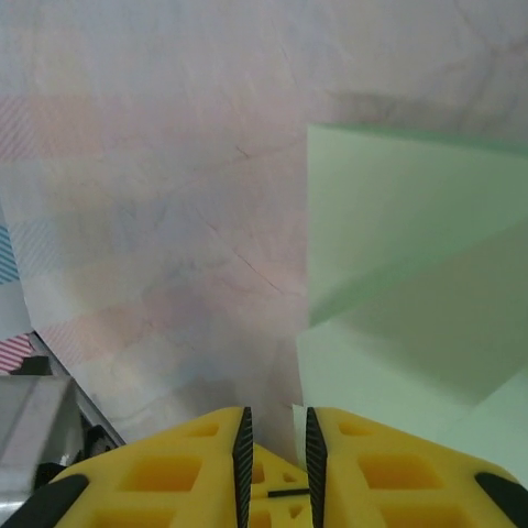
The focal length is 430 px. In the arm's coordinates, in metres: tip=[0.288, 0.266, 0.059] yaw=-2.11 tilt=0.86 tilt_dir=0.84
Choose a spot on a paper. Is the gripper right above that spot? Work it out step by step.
Paper: pixel (453, 286)
Spot straight below the gripper: (399, 355)
Error right in the image ≈ 0.013 m
Error up in the image ≈ 0.025 m
Image right, in the arm's axes = (cos(yaw), sin(yaw)) = (cos(-2.11), sin(-2.11)) = (-0.513, -0.858)
Image up, in the arm's axes = (-sin(yaw), cos(yaw)) = (0.858, -0.513)
Move = error right × image right + error up × image up = 0.013 × (-0.513, -0.858) + 0.025 × (0.858, -0.513) = (0.015, -0.024) m
New position = tip + move = (0.288, 0.266) + (0.015, -0.024) = (0.303, 0.242) m
Distance to move = √(0.015² + (-0.024)²) = 0.028 m
Lined up (within 0.02 m)? 0.028 ≥ 0.02, so no
